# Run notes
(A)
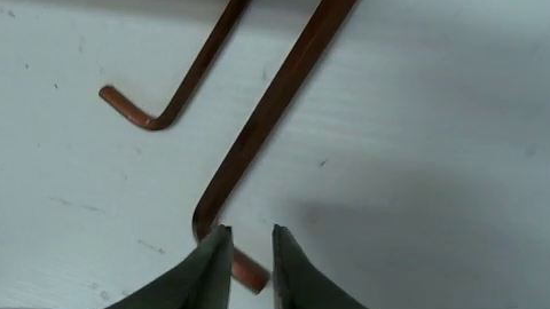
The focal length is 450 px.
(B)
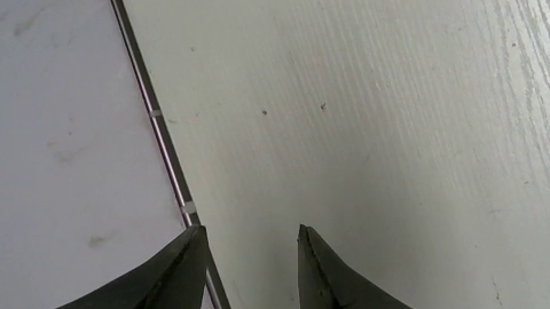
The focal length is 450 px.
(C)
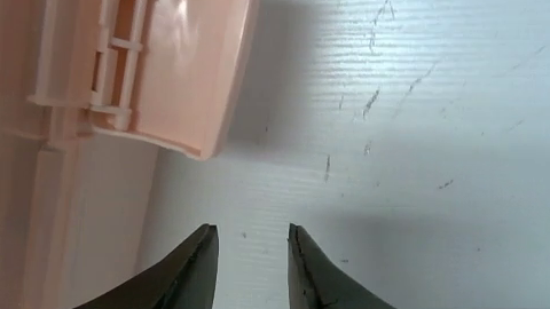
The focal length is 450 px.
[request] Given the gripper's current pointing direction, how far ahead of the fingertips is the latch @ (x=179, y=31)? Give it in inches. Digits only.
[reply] 2.6
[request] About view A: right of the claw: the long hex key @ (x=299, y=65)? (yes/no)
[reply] yes
